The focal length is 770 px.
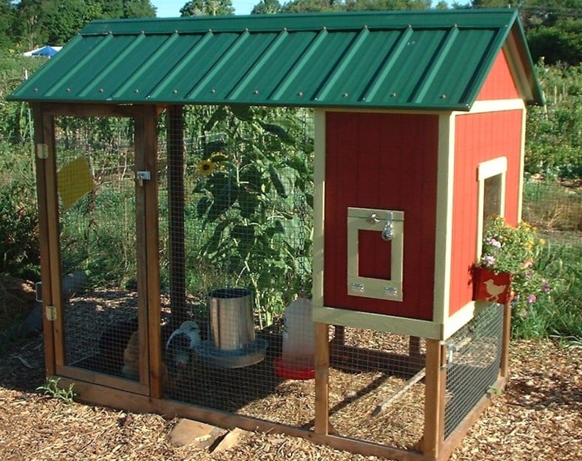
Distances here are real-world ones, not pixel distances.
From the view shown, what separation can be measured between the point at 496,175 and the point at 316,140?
121 cm

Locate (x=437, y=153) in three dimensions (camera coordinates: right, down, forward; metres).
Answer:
(0.67, -0.36, 3.52)

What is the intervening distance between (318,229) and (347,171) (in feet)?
1.08

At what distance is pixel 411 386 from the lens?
492cm

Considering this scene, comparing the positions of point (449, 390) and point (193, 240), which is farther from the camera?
point (193, 240)

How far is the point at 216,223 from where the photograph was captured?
5612 mm

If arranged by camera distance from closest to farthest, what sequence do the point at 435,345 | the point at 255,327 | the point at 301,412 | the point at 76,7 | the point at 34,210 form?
the point at 435,345, the point at 301,412, the point at 255,327, the point at 34,210, the point at 76,7

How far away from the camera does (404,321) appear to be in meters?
3.70

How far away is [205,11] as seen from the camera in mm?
9713

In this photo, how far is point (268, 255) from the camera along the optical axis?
5140mm

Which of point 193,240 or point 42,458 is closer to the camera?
point 42,458

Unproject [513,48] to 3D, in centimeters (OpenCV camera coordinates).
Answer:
(122, -99, 420)

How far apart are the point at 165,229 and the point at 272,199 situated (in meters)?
1.01

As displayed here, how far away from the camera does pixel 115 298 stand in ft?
20.3

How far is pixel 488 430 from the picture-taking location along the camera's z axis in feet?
14.7

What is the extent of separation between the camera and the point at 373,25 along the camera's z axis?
406cm

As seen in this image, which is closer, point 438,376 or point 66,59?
point 438,376

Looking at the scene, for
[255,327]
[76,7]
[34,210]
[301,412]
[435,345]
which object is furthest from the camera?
[76,7]

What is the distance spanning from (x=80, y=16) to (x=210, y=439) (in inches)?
2670

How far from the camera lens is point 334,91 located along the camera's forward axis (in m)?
3.72

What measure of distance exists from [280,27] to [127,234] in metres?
1.98

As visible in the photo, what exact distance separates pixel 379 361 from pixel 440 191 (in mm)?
2140

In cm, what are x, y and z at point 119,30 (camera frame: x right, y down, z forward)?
(-108, -126, 484)
